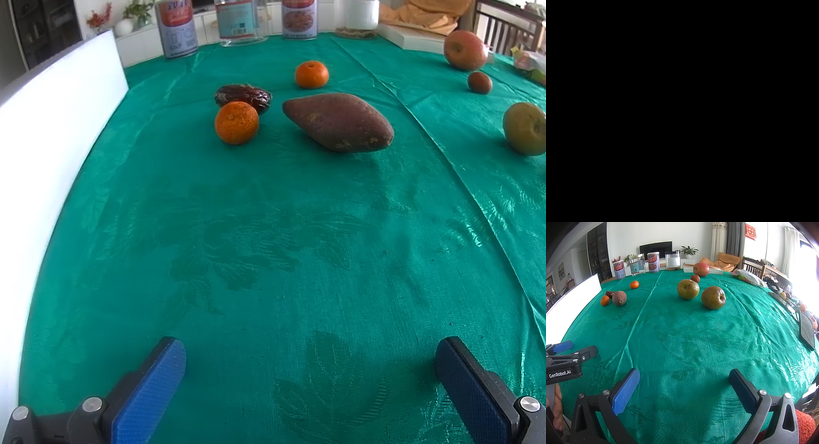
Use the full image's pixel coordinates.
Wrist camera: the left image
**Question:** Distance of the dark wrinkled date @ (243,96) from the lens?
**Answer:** About 21.4 centimeters from the camera.

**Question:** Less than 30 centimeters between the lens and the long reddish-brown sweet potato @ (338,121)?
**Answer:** Yes

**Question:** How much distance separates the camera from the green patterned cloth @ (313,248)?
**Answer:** Approximately 14.2 centimeters.

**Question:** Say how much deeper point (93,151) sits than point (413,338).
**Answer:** It's 14.4 centimeters farther away.

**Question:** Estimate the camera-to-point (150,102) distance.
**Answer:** 30.9 centimeters, roughly.

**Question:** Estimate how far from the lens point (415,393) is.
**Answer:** About 8.9 centimeters from the camera.

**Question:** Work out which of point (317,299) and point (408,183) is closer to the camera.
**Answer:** Point (317,299) is nearer the lens.

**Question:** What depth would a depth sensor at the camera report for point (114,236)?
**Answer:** The camera is 16.5 centimeters from point (114,236).

